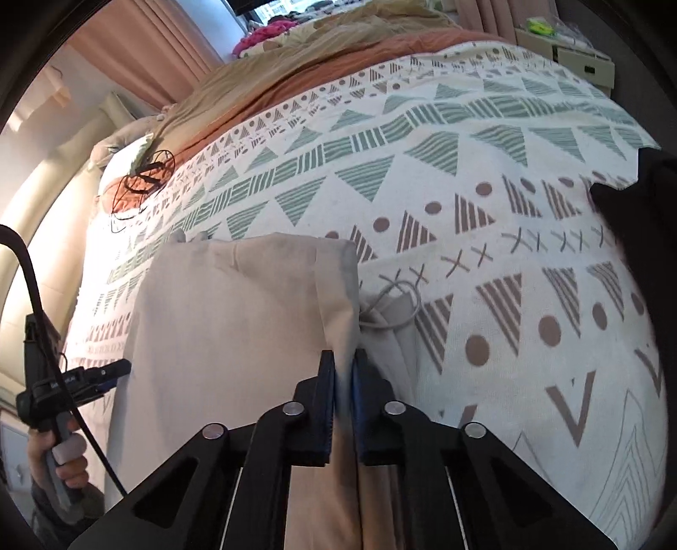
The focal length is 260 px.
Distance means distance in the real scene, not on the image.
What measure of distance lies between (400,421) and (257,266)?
147 millimetres

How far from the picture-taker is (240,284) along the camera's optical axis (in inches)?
7.48

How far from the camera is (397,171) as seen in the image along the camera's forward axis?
236 mm

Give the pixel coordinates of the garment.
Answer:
[237,317]

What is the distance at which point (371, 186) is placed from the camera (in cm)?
24.0

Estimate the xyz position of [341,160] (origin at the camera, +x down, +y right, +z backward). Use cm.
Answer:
(-15.8, 0.0, -28.6)

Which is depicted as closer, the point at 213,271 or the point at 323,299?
the point at 323,299

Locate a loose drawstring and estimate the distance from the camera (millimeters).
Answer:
[419,306], 162 millimeters

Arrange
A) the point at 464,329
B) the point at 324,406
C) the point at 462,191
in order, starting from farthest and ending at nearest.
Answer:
the point at 462,191
the point at 464,329
the point at 324,406

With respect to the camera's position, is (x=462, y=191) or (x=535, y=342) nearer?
(x=535, y=342)

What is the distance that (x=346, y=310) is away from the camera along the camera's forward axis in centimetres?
13.2

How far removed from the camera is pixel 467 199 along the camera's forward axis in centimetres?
18.4

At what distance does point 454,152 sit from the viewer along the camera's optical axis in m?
0.217

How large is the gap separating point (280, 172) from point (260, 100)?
46.9cm

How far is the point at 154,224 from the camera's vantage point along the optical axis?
20.32 inches

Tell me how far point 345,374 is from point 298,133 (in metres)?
0.420

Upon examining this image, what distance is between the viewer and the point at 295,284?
0.530 feet

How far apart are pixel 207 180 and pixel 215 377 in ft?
1.457

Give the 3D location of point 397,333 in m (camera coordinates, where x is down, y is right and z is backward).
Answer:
(0.025, 0.034, -0.153)
